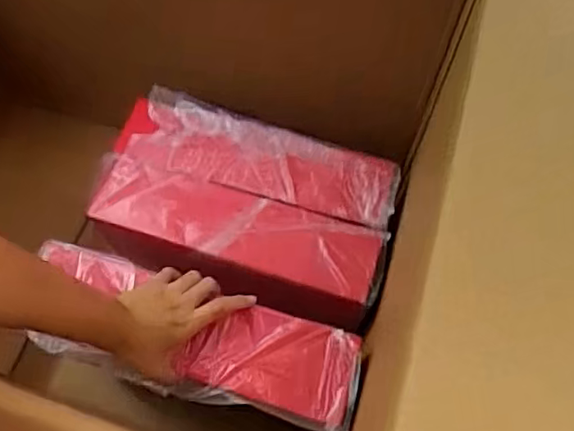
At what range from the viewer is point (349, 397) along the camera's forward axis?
0.574 meters

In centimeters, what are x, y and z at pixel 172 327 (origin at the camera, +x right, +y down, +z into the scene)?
(-11.2, 10.9, 55.2)

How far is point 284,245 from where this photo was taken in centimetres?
69.0

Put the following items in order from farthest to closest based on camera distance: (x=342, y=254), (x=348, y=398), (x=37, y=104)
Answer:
1. (x=37, y=104)
2. (x=342, y=254)
3. (x=348, y=398)

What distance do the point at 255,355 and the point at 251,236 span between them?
0.537ft

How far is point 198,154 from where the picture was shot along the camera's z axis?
72.0 centimetres

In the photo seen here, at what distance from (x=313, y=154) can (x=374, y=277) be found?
0.170 metres

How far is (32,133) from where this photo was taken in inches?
41.13

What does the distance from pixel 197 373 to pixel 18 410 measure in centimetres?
26.4

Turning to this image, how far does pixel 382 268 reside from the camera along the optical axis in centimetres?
69.0

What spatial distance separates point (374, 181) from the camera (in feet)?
2.350

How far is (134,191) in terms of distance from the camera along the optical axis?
0.712m

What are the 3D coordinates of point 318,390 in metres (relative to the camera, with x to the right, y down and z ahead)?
(0.032, 0.176, 0.577)

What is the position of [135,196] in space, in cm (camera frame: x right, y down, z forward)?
(-19.1, -2.4, 71.0)

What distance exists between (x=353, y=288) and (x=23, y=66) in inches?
28.09

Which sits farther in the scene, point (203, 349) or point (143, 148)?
point (143, 148)

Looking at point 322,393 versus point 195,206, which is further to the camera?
point 195,206

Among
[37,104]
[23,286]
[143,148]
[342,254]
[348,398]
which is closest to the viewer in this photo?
[23,286]

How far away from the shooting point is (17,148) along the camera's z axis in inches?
41.62

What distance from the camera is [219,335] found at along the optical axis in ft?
1.920

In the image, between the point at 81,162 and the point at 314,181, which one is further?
the point at 81,162

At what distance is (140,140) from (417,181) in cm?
36.4

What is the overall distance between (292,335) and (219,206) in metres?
0.201
